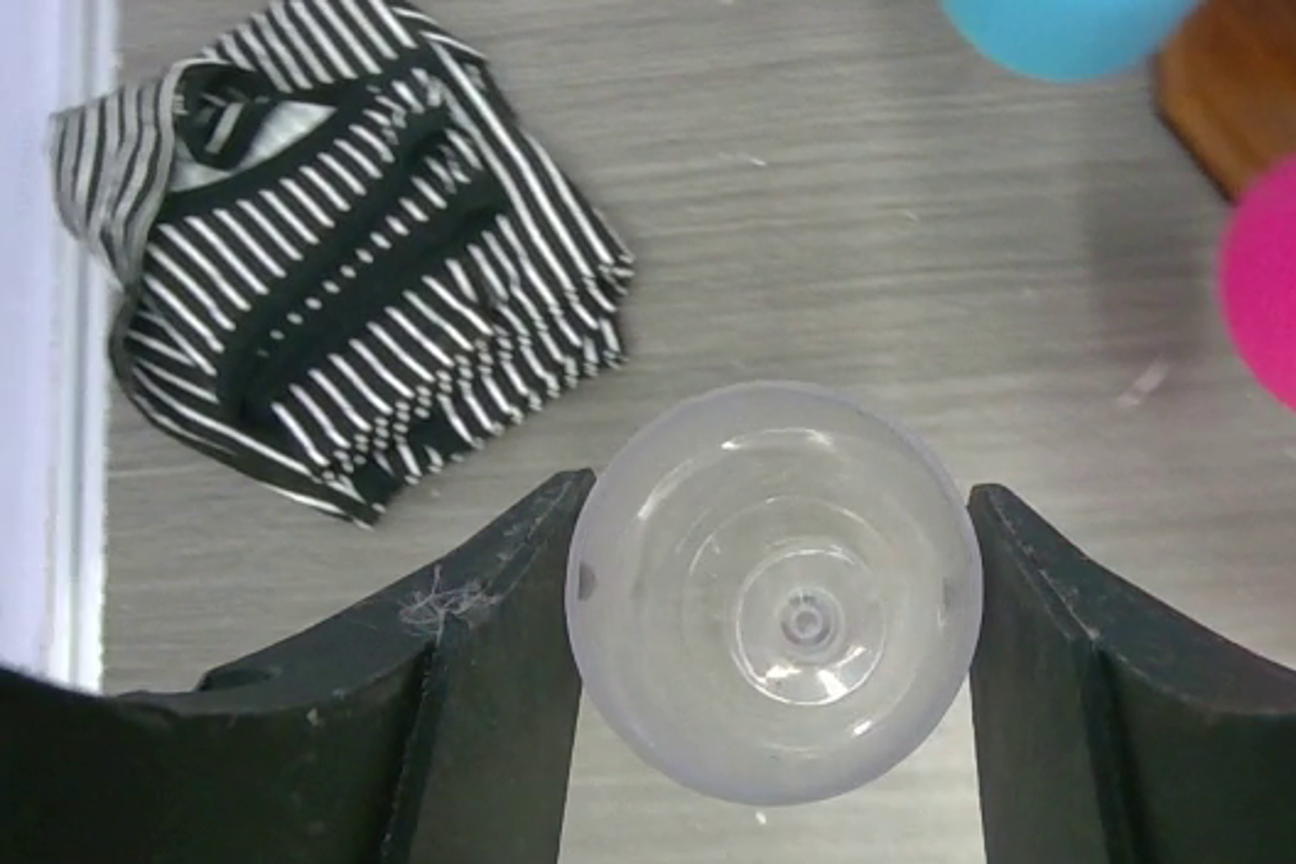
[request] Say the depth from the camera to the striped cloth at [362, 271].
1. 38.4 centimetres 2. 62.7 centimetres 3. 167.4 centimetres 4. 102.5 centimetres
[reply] 1.
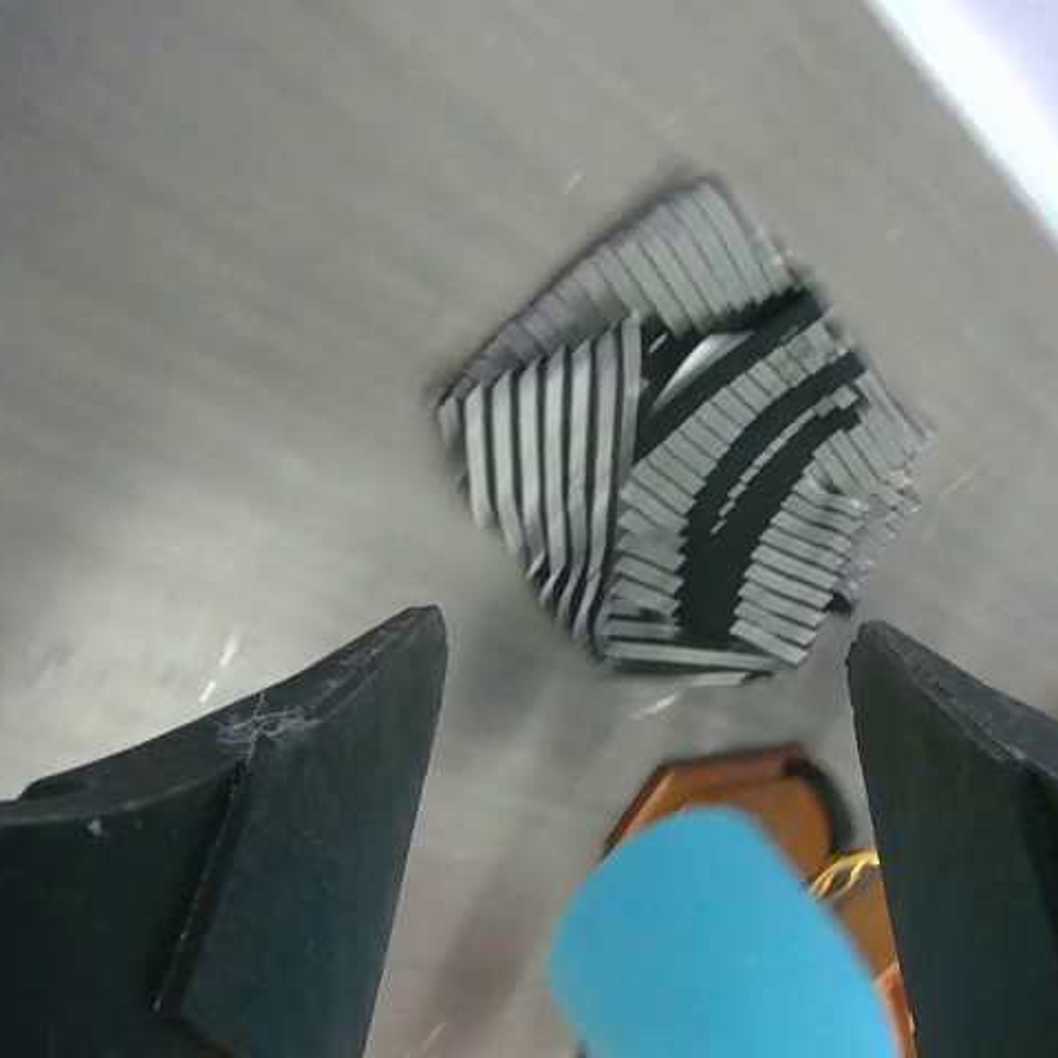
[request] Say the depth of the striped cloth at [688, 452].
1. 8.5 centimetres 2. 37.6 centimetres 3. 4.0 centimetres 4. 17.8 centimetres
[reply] 2.
